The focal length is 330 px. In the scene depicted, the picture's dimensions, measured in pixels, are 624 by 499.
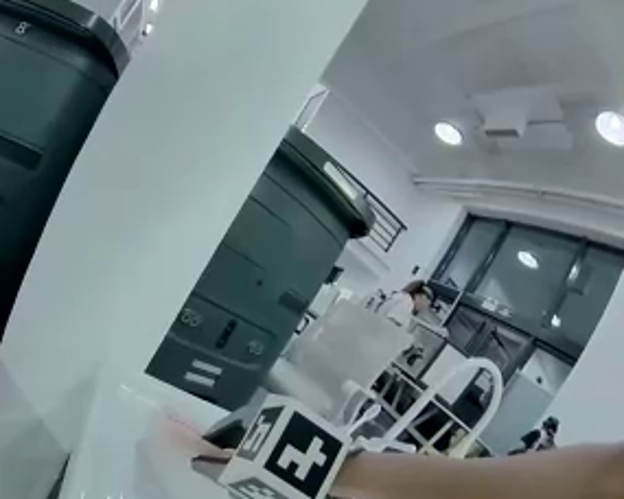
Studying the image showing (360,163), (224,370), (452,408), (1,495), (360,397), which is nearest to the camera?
(1,495)

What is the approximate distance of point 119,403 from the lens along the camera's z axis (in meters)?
0.323

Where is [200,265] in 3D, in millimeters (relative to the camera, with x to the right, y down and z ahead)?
(-145, 18, 434)

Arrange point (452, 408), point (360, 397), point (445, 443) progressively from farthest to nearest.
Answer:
point (445, 443)
point (452, 408)
point (360, 397)

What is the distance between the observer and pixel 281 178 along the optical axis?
816 millimetres

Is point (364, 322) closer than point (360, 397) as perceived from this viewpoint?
No

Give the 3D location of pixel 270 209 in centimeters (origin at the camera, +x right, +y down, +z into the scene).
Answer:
(-9.4, -9.6, 81.6)

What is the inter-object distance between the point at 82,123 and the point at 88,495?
2.389ft

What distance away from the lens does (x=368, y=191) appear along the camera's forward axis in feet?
23.627

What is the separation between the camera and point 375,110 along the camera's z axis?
263.09 inches

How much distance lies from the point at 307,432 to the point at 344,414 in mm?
1105

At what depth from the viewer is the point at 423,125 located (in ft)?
21.636

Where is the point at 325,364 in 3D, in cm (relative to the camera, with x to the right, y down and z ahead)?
(8.1, 51.7, 153.4)

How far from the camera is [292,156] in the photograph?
0.782 meters

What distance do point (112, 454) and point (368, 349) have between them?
1.399m

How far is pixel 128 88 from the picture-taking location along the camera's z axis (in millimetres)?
364

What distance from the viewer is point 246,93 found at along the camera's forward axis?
1.421 ft

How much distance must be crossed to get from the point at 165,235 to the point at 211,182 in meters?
0.089

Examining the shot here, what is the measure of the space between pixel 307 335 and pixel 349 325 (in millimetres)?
213

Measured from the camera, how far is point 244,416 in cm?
33.8

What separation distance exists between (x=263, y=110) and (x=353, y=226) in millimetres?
592

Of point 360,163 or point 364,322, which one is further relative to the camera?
point 360,163
